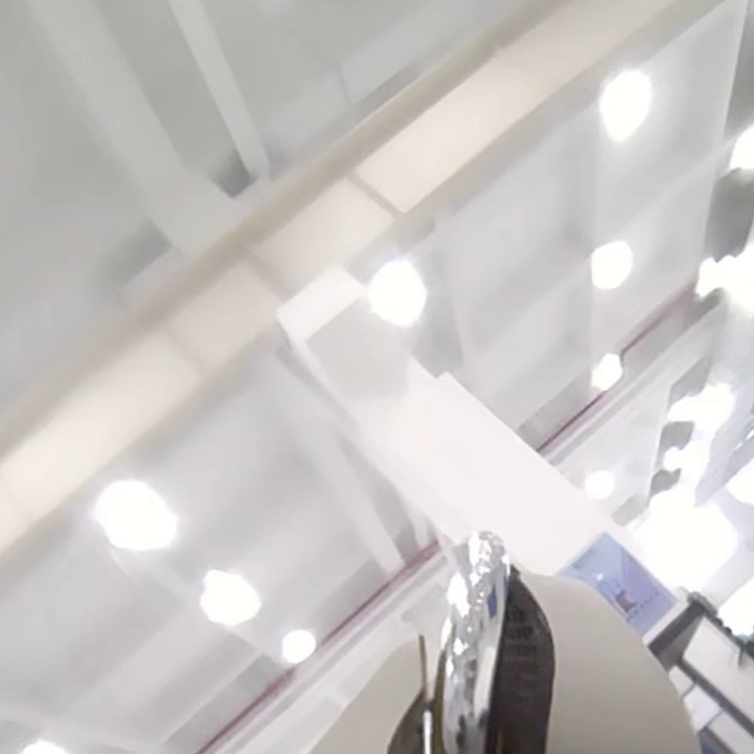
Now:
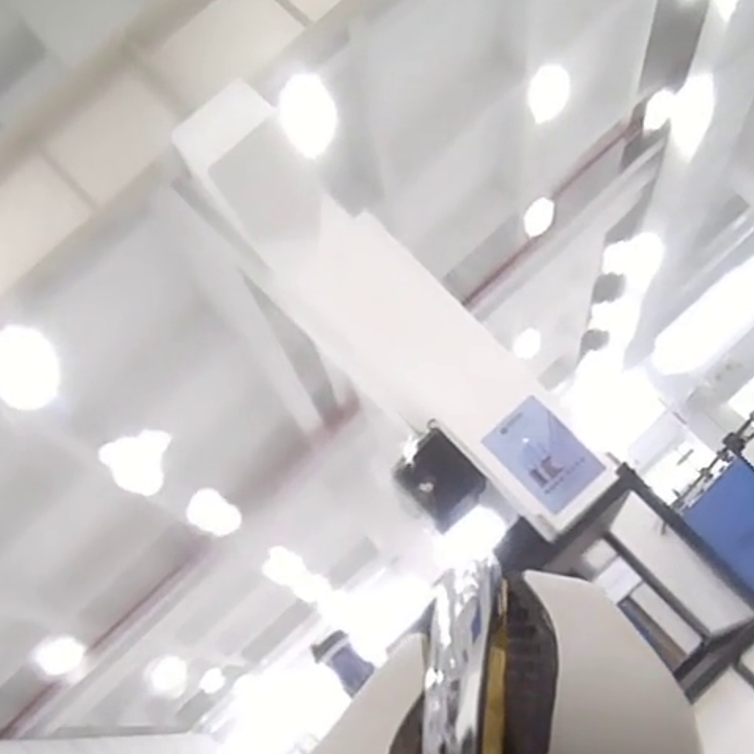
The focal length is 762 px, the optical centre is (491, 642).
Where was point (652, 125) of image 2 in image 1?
[704, 290]
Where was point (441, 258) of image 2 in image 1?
[516, 412]
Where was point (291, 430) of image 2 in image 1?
[374, 570]
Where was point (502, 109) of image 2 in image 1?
[573, 280]
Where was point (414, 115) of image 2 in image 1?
[492, 287]
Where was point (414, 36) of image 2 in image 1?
[492, 221]
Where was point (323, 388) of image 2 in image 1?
[405, 531]
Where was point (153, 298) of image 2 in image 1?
[253, 451]
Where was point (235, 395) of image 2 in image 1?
[323, 537]
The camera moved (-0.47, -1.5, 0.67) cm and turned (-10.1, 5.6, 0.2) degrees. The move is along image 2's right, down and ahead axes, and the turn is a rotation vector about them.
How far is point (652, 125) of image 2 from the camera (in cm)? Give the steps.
Match in image 1: (704, 290)
Lens distortion: too large to triangulate
Depth ~ 528.4 cm
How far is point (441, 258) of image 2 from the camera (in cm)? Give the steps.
Match in image 1: (516, 412)
Lens distortion: small
With the camera's turn undone = (516, 412) rotated by (10.1, -5.6, -0.2) degrees = (439, 255)
Parallax in y = 255 - 258 = -3 px, too small to triangulate
Depth ~ 503.0 cm
